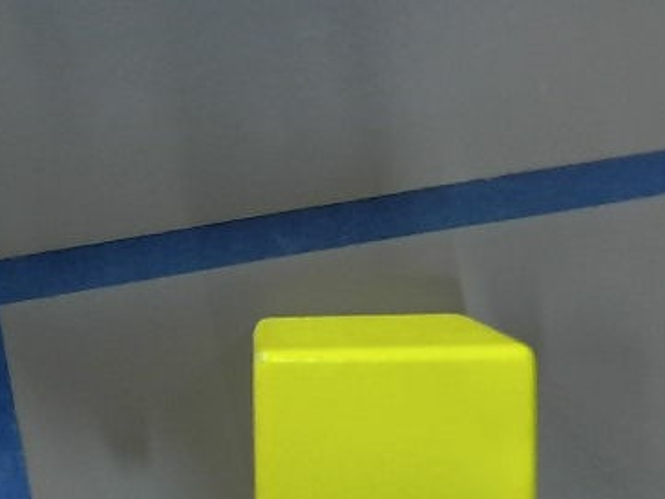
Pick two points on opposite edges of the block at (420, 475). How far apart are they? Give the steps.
Physical size: about 4.8 cm
Edges: (254, 475), (536, 475)
Size in pixels = 536 - 254 = 282 px
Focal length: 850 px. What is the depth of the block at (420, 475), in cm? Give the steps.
Distance = focal length * physical size / size in pixels = 850 * 4.8 / 282 = 14.5 cm
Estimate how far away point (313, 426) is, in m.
0.143
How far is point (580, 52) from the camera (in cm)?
18.9
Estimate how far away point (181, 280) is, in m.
0.185
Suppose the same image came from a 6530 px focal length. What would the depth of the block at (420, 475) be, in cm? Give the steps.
Distance = focal length * physical size / size in pixels = 6530 * 4.8 / 282 = 111.1 cm
